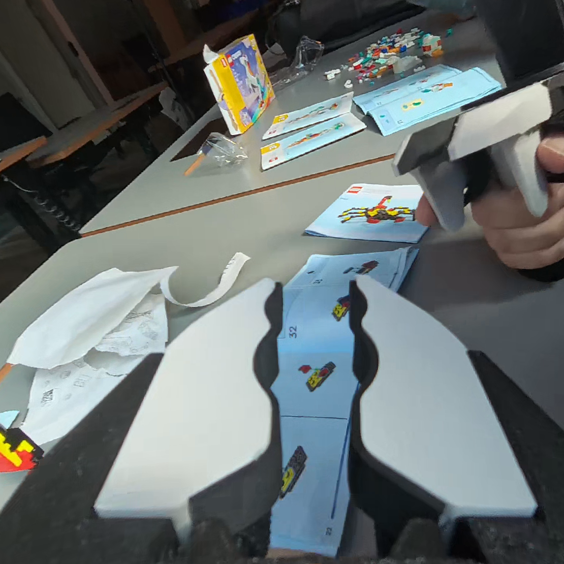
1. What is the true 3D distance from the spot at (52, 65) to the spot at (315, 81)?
5322mm
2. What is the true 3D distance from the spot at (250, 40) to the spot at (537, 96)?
930mm
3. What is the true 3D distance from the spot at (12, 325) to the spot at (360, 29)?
1212mm
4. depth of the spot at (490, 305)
272mm
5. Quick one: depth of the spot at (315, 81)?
1047mm
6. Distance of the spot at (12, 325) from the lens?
565mm
